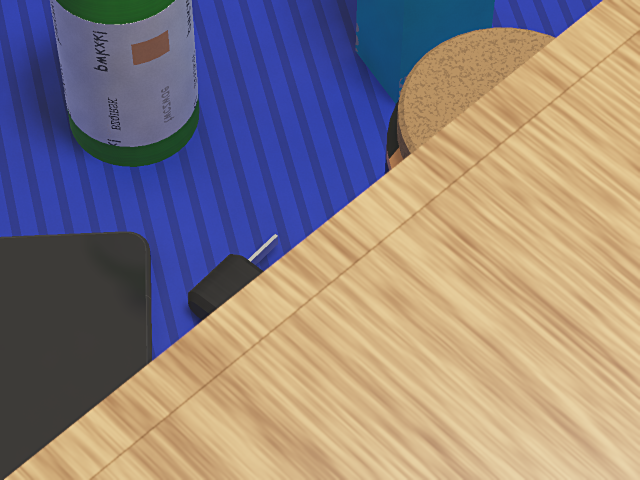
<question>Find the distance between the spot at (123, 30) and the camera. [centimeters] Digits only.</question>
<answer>81.8</answer>
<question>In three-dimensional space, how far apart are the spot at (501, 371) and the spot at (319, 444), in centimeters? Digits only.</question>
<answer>3.5</answer>
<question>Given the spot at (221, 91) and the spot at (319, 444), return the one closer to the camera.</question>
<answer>spot at (319, 444)</answer>
